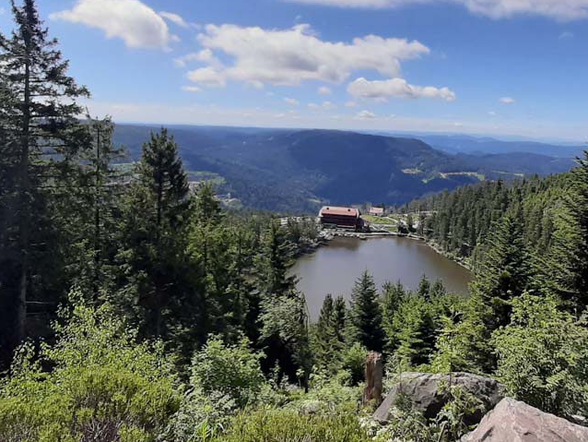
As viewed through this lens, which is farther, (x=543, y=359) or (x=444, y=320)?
(x=444, y=320)

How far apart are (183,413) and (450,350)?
16.5 feet

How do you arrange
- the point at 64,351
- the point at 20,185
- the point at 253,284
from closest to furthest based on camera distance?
the point at 64,351 → the point at 20,185 → the point at 253,284

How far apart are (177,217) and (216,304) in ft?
15.4

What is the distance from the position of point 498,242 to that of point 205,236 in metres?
15.3

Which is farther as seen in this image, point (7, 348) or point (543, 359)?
point (7, 348)

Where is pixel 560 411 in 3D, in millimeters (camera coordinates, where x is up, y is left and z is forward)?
(-3472, -5059, 7743)

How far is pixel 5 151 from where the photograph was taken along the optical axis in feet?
53.0

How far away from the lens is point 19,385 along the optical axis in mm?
6701

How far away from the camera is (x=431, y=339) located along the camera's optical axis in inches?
914

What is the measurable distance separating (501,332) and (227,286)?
18779 mm

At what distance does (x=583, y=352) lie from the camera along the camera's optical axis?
25.0 feet

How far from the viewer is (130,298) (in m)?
19.0

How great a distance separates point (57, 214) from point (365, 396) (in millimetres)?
13696

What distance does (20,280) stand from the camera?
57.6 ft

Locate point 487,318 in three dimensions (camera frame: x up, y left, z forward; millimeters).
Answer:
(-4122, -8617, 18002)

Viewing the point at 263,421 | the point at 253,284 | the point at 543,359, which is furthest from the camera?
the point at 253,284

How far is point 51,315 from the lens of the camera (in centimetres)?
1870

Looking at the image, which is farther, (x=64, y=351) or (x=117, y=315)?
(x=117, y=315)

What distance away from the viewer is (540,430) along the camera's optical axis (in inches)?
234

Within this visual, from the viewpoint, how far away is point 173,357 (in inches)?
440

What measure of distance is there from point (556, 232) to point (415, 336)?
1124cm

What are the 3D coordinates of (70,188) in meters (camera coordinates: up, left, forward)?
(1.55, 8.34, 18.14)
